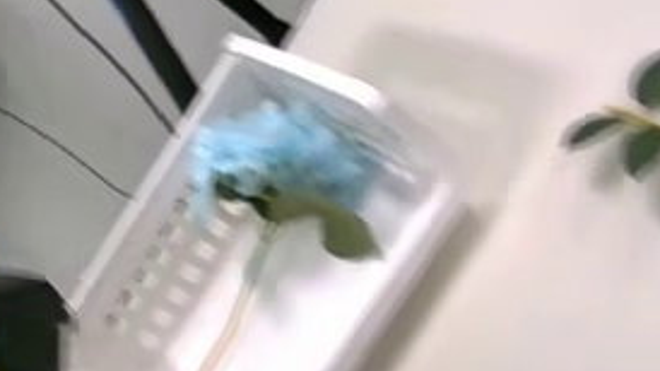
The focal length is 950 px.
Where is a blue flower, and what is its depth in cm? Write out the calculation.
Position in the image: (261, 150)
Edge pixels: (193, 155), (372, 155)
Span in the image = 372 − 193 = 179 px
Actual span ≈ 14.8 cm
Depth = focal length × actual span ÷ span in the image = 950 × 14.8 ÷ 179 = 78.5 cm
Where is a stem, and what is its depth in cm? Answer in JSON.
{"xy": [256, 263], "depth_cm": 85.5}
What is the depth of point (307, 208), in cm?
77.9
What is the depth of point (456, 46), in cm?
79.3
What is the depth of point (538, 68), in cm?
70.5
